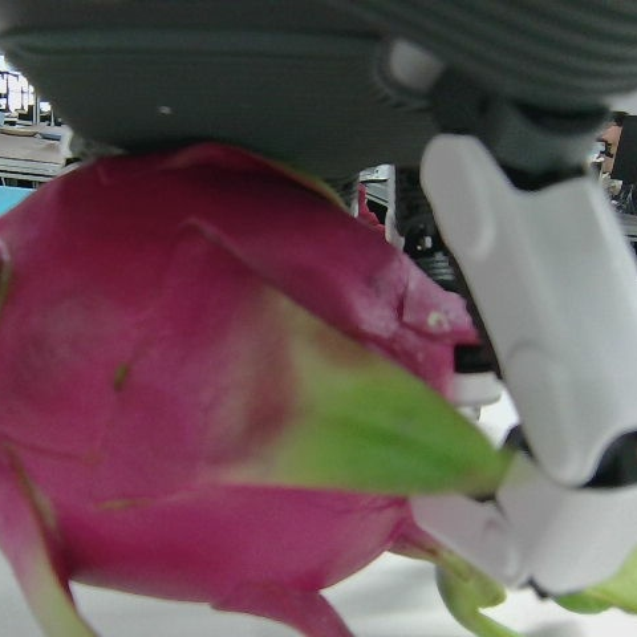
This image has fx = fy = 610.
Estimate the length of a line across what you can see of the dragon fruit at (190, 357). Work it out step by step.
Physical size ≈ 7.2 cm
Edge pixels: (189, 149), (193, 600)
Size in the image = √((193 − 189)² + (600 − 149)²) = 451 px
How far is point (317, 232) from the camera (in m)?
0.09
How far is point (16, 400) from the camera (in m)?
0.09
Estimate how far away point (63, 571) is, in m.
0.09
